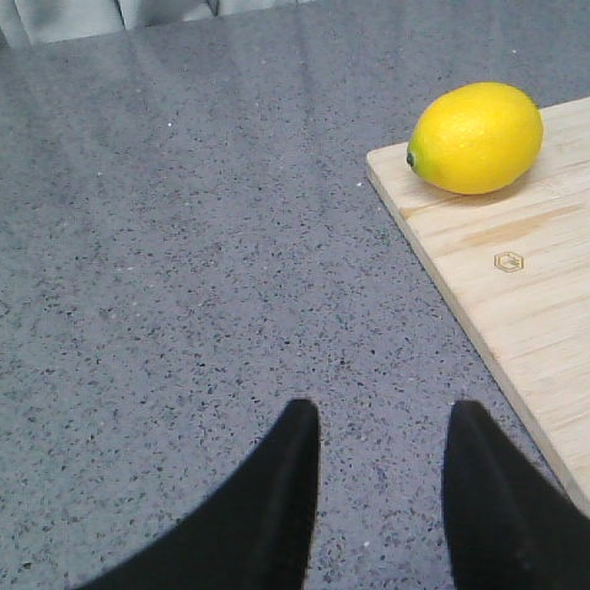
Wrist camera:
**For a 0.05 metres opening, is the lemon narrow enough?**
no

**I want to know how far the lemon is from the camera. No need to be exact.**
0.34 metres

